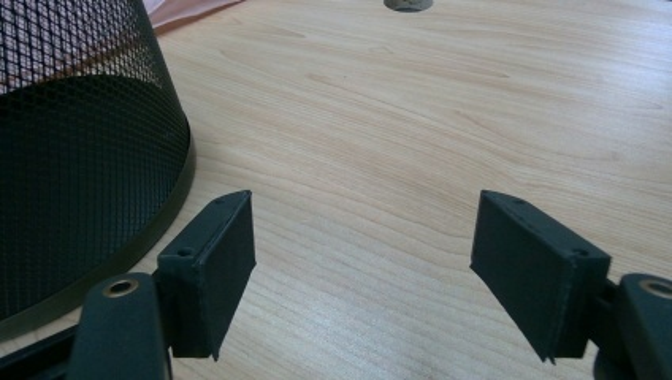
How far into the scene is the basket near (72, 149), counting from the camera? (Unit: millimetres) 142 mm
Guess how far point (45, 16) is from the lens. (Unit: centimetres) 12.7 cm
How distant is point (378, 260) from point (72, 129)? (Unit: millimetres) 146 mm
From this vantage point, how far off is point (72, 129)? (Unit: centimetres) 14.0 cm
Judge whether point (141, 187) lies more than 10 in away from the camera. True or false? false
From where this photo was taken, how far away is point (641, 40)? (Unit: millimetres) 284 mm
